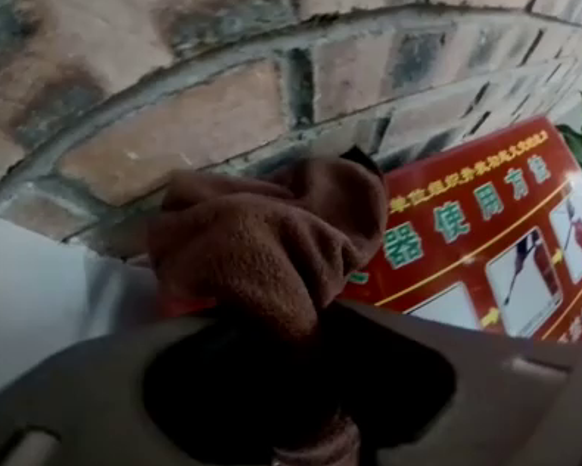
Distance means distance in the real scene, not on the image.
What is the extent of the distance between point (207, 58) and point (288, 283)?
88mm

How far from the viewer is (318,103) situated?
101 mm

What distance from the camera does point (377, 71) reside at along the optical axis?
3.60 inches

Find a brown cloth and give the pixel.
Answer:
(261, 241)

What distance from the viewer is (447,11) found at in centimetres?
6.2

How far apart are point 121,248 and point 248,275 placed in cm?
14.2

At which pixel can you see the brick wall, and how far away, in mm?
(267,15), 52 mm

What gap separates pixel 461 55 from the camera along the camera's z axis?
9.4cm

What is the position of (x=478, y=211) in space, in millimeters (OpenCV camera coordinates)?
(122, -9, 119)

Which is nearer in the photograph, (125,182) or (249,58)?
(249,58)

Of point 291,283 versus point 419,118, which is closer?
point 291,283

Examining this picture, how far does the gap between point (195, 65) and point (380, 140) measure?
0.15 m

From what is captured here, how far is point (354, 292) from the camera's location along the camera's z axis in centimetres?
11.9

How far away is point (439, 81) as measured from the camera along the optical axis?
114 millimetres

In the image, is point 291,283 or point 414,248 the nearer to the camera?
point 291,283

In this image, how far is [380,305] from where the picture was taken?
0.12 meters

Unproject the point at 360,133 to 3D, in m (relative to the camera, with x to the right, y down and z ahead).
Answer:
(0.049, -0.069, 0.141)

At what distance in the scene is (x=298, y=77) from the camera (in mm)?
81

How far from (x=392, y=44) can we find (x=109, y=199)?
170 millimetres
